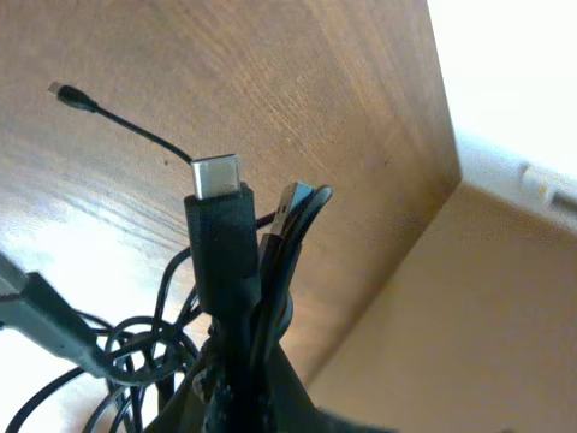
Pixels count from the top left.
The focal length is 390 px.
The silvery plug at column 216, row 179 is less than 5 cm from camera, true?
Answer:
No.
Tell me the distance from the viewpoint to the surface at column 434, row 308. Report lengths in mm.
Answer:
937 mm or so.
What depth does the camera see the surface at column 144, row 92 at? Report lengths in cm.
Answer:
About 29.7 cm.
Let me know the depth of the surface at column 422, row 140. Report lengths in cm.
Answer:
Its depth is about 71.6 cm.
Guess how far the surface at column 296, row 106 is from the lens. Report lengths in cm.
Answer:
Depth: 43.3 cm.
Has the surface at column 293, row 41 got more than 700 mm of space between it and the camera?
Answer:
No.
